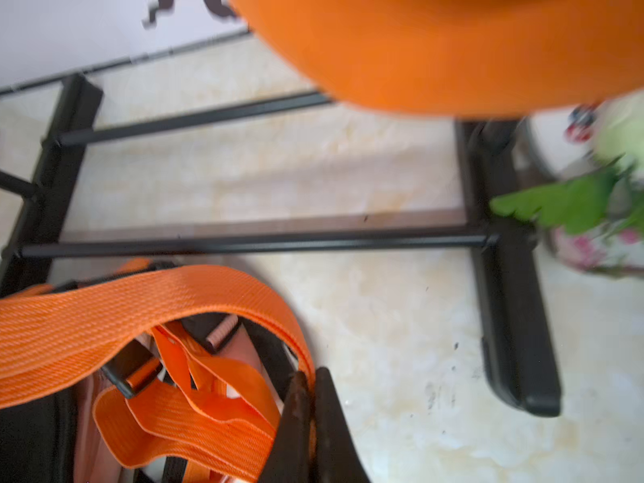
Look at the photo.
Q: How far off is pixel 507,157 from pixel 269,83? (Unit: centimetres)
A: 29.5 centimetres
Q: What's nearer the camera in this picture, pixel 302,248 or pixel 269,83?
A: Pixel 302,248
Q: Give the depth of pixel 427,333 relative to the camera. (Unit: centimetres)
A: 24.4 centimetres
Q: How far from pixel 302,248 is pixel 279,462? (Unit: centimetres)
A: 20.6 centimetres
